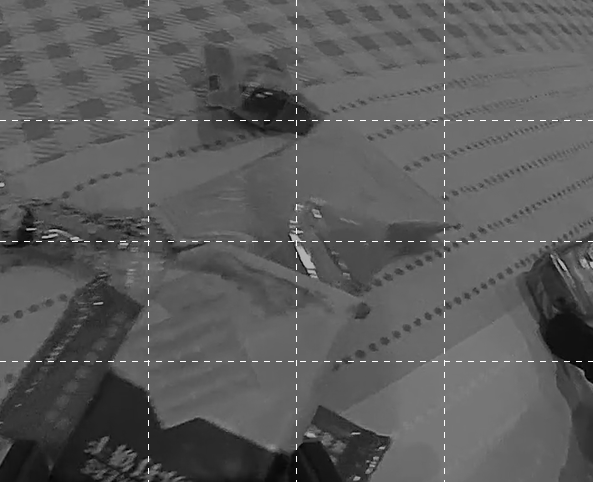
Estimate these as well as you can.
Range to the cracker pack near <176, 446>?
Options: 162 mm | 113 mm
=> 113 mm
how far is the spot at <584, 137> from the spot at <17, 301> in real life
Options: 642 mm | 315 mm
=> 315 mm
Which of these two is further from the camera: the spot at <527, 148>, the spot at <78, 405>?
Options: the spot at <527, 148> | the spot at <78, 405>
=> the spot at <527, 148>
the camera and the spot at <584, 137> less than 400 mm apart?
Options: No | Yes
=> Yes
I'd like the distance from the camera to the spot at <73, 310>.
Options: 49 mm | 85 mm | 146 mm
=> 146 mm
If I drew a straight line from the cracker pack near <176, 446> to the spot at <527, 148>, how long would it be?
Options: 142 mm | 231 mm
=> 231 mm
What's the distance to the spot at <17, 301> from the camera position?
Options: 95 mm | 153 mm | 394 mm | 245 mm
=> 153 mm
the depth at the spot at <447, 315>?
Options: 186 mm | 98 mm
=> 186 mm
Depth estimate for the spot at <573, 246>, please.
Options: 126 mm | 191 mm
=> 191 mm
